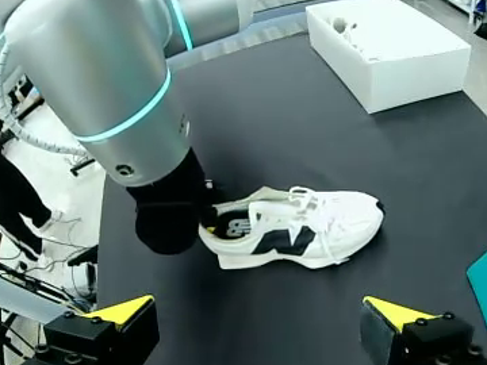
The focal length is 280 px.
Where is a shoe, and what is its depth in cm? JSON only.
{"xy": [300, 225], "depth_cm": 39.1}
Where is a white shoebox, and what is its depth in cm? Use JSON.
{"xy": [397, 58], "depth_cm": 47.5}
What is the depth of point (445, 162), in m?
0.48
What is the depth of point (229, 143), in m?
0.64
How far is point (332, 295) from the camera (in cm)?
41.4
